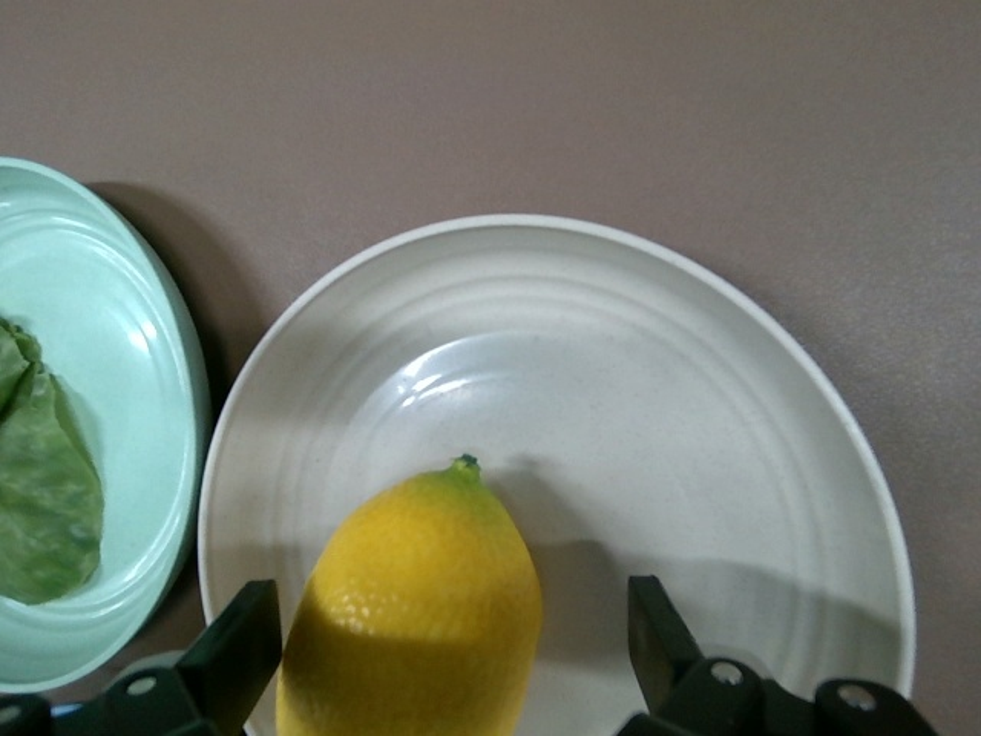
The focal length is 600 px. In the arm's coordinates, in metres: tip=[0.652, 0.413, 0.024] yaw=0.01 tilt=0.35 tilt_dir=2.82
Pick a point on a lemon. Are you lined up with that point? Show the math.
Lemon: pixel (417, 627)
Where the gripper would land: (455, 586)
Error right in the picture ≈ 0.005 m, after correcting for the viewing angle (in raw pixels, the point is left of the landing spot)
Error up in the picture ≈ 0.003 m
Picture right, in the arm's axes = (cos(yaw), sin(yaw)) = (cos(0.01), sin(0.01)) = (1.000, 0.010)
Picture up, in the arm's axes = (-sin(yaw), cos(yaw)) = (-0.010, 1.000)
Move = error right × picture right + error up × picture up = 0.005 × (1.000, 0.010) + 0.003 × (-0.010, 1.000) = (0.005, 0.003) m
New position = tip + move = (0.652, 0.413) + (0.005, 0.003) = (0.657, 0.416) m
Distance to move = √(0.005² + 0.003²) = 0.006 m
Lined up (within 0.02 m)? 0.006 < 0.02, so yes
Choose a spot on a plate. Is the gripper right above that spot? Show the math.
Plate: pixel (652, 428)
Where the gripper would land: (455, 586)
Error right in the picture ≈ 0.052 m
Error up in the picture ≈ 0.043 m
Picture right, in the arm's axes = (cos(yaw), sin(yaw)) = (cos(0.01), sin(0.01)) = (1.000, 0.010)
Picture up, in the arm's axes = (-sin(yaw), cos(yaw)) = (-0.010, 1.000)
Move = error right × picture right + error up × picture up = 0.052 × (1.000, 0.010) + 0.043 × (-0.010, 1.000) = (0.052, 0.044) m
New position = tip + move = (0.652, 0.413) + (0.052, 0.044) = (0.704, 0.457) m
Distance to move = √(0.052² + 0.044²) = 0.068 m
Lined up (within 0.02 m)? 0.068 ≥ 0.02, so no
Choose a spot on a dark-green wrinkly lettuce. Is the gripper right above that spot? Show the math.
Dark-green wrinkly lettuce: pixel (49, 482)
Where the gripper would land: (455, 586)
Error right in the picture ≈ -0.170 m
Error up in the picture ≈ 0.020 m
Picture right, in the arm's axes = (cos(yaw), sin(yaw)) = (cos(0.01), sin(0.01)) = (1.000, 0.010)
Picture up, in the arm's axes = (-sin(yaw), cos(yaw)) = (-0.010, 1.000)
Move = error right × picture right + error up × picture up = -0.170 × (1.000, 0.010) + 0.020 × (-0.010, 1.000) = (-0.170, 0.018) m
New position = tip + move = (0.652, 0.413) + (-0.170, 0.018) = (0.482, 0.431) m
Distance to move = √((-0.170)² + 0.018²) = 0.171 m
Lined up (within 0.02 m)? 0.171 ≥ 0.02, so no
